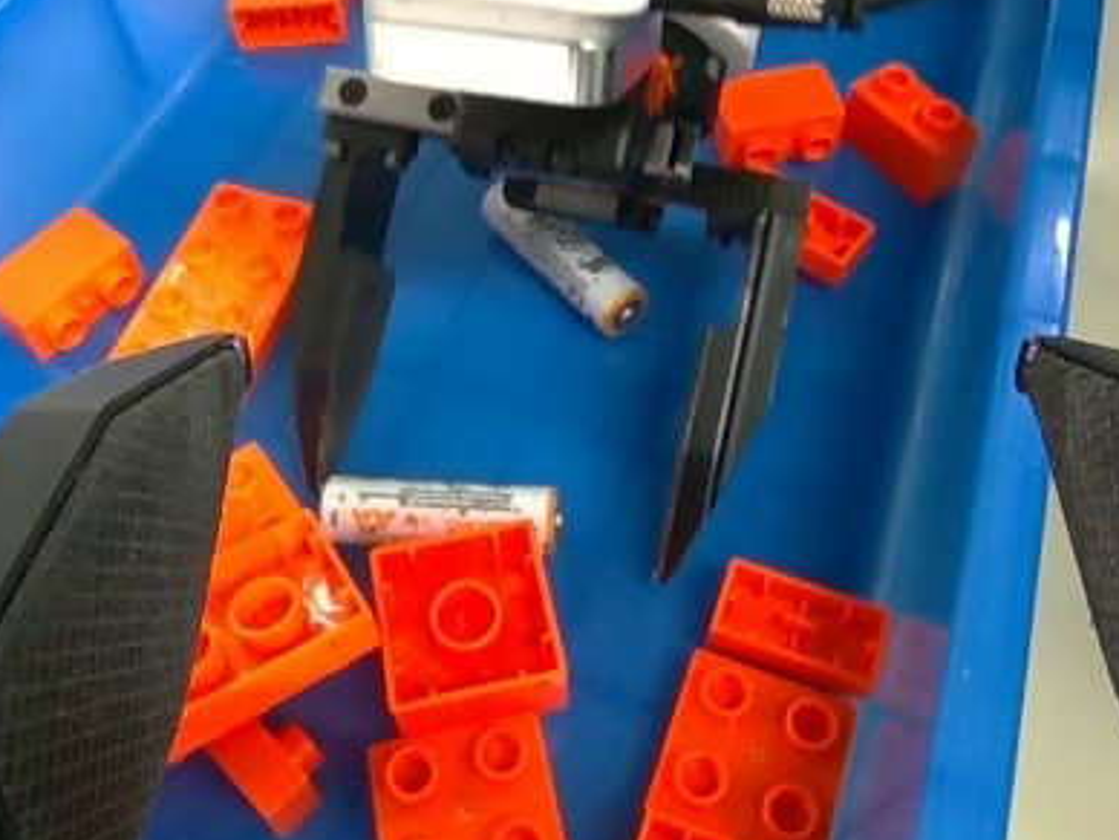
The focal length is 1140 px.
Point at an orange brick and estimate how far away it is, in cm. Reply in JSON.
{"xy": [76, 269], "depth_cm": 25.0}
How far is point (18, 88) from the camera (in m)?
0.249
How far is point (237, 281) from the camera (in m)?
0.250
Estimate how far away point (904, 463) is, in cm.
22.7
